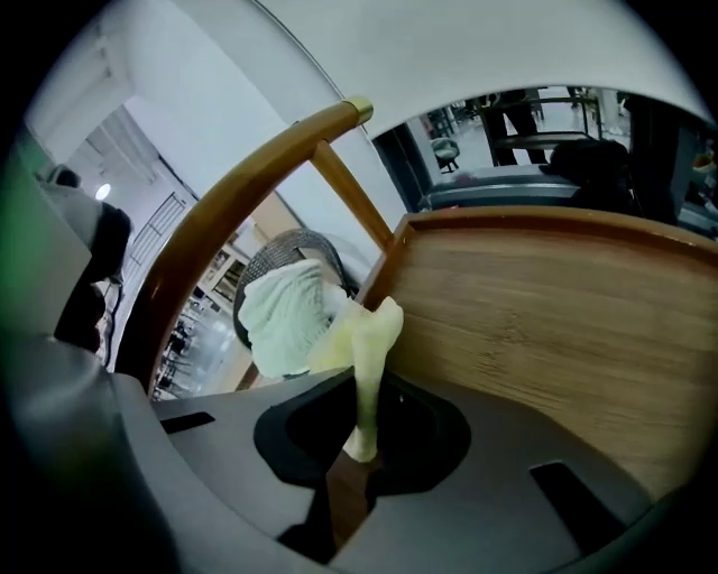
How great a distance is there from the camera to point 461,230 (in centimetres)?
13.2

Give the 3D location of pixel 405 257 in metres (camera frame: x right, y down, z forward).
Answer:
(0.037, -0.027, 0.154)

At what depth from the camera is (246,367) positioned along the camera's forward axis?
109.7 centimetres

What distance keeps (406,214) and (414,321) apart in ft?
0.365

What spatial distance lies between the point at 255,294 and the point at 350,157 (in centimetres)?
57.6

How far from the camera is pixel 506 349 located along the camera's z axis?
0.073 m

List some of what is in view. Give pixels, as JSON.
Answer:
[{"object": "pale yellow cloth", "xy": [369, 348]}]

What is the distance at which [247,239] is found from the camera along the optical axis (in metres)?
1.231

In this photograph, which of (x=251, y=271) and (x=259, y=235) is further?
(x=259, y=235)

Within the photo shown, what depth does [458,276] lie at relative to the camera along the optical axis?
0.114m

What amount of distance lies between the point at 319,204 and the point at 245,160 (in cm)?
50.2

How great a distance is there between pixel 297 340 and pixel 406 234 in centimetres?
39.5

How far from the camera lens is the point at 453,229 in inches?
5.40

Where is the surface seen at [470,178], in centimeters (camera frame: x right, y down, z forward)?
(48.0, -49.1, 62.5)

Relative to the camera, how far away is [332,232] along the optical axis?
63.7cm

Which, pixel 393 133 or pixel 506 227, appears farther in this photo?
pixel 393 133

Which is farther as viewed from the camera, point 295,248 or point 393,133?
point 295,248

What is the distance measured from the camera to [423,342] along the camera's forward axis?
0.337ft
